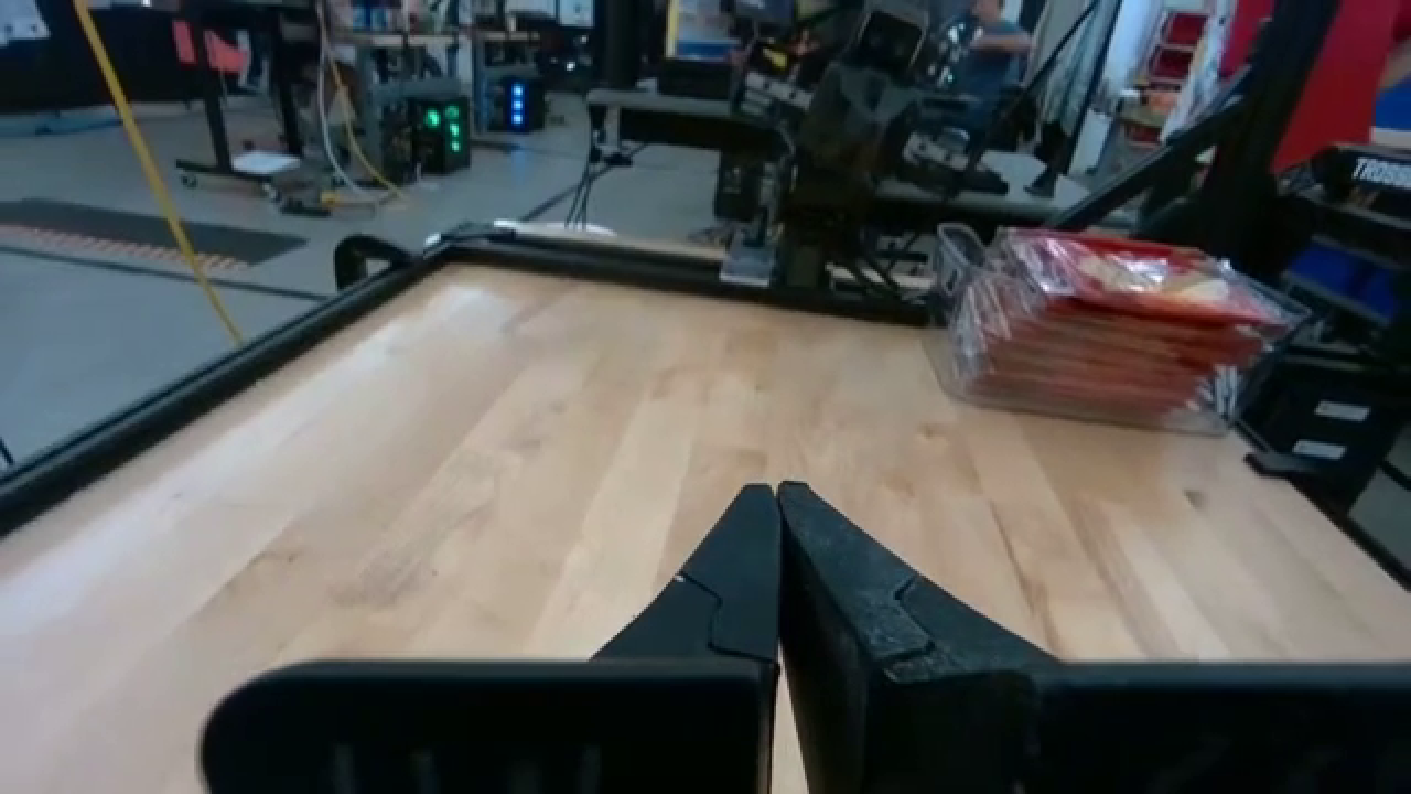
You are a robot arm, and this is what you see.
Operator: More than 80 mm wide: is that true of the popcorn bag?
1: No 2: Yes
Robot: 2
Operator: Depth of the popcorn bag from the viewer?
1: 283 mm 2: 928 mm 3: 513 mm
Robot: 3
